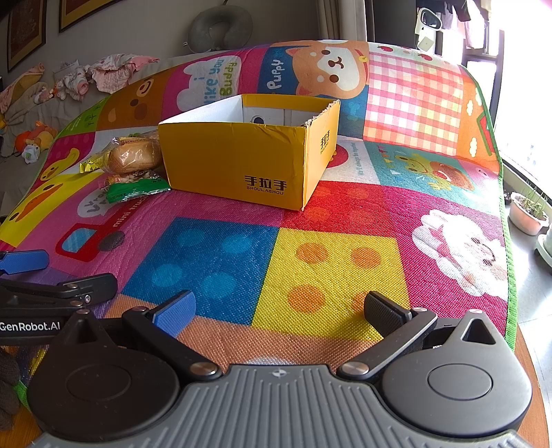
I wonder if the spot at [277, 35] is further away from the camera than the spot at [199, 135]. Yes
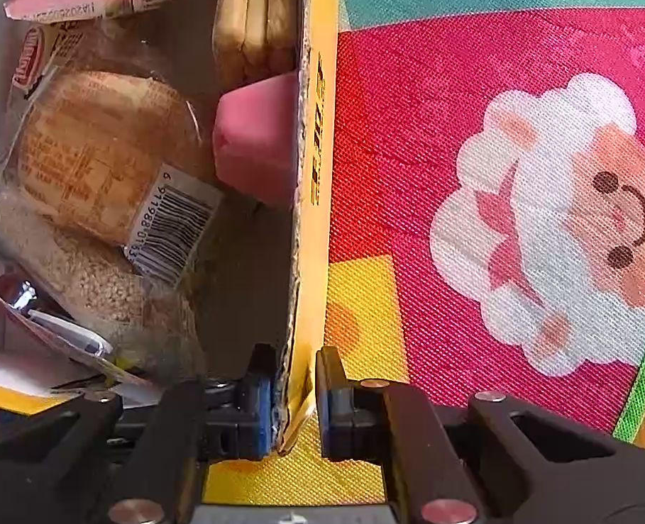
I wonder if the spot at [157, 127] is further away from the camera than the spot at [600, 266]. No
